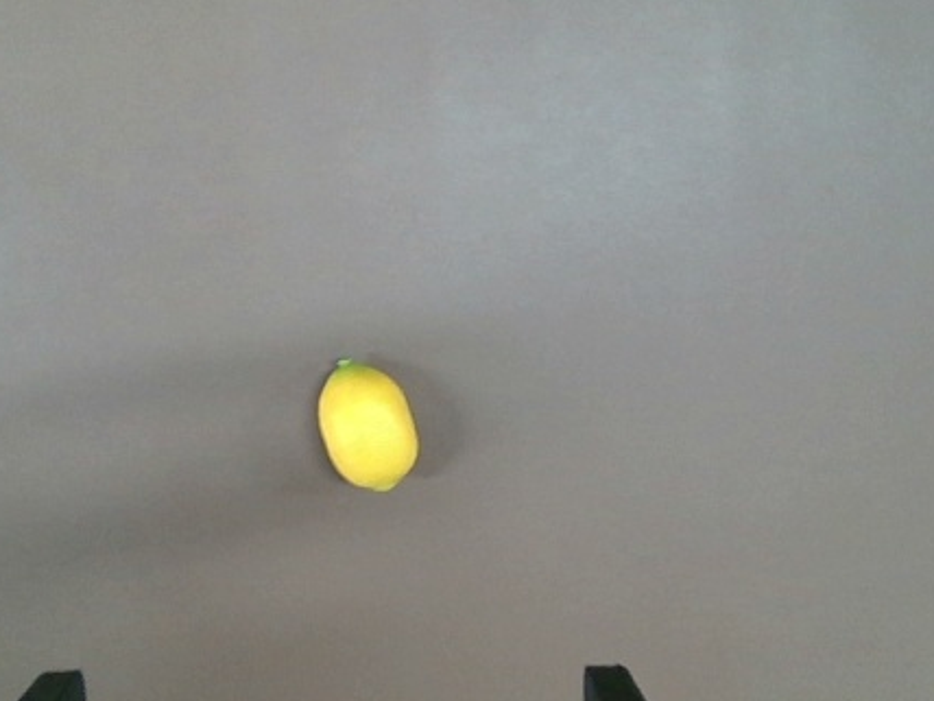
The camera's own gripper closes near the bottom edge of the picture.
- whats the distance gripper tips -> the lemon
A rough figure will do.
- 39 cm
